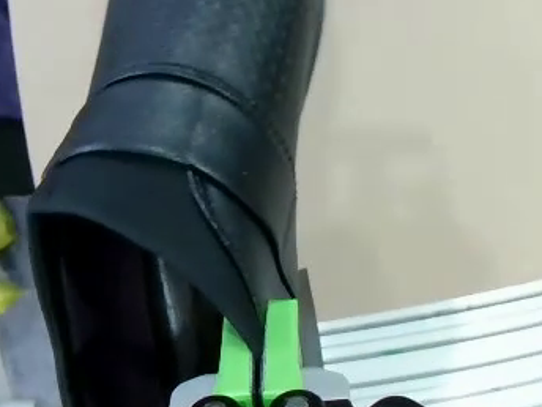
Estimate, in the real 3D scene, the distance from the shoe at pixel [208, 32] to point [200, 358]. Measure in cm. Answer in a sentence.
Answer:
The distance from the shoe at pixel [208, 32] to point [200, 358] is 9.3 centimetres.
closer one? the shoe at pixel [208, 32] / point [487, 283]
Answer in a sentence.
Answer:
Between the shoe at pixel [208, 32] and point [487, 283], the one closer to the camera is the shoe at pixel [208, 32].
I'm trying to figure out if point [152, 3] or point [350, 237] is closer to the camera. Which? Answer in a sentence.
Answer:
Of point [350, 237] and point [152, 3], the one nearer the lens is point [152, 3].
Depth reading at point [174, 119] (cm)? Answer in a sentence.
Answer:
Relative to the camera, point [174, 119] sits at a depth of 13.9 centimetres.
How far back from the lens is point [218, 254] (cm)? Answer in a sentence.
Answer:
From the look of it, point [218, 254] is 13.0 centimetres from the camera.
Report the depth value at point [386, 155]. Measure in cm. Answer in a sentence.
Answer:
From the look of it, point [386, 155] is 40.2 centimetres from the camera.
Where along the depth axis is point [200, 358], counting from the camera (cm)? Answer in a sentence.
Answer:
The camera is separated from point [200, 358] by 16.4 centimetres.
